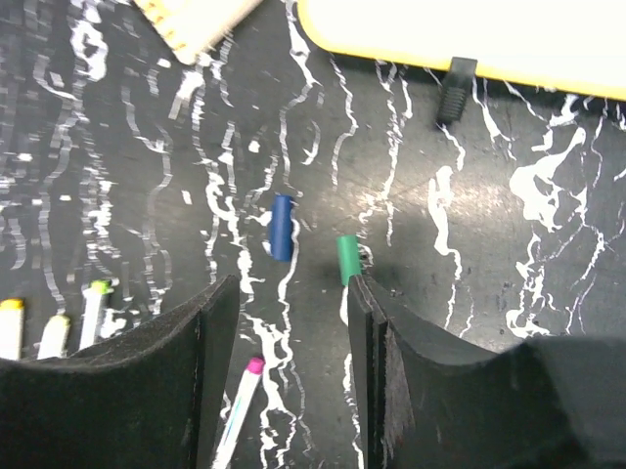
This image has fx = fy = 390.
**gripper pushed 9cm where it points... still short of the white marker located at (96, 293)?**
no

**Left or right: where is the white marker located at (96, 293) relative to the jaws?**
left

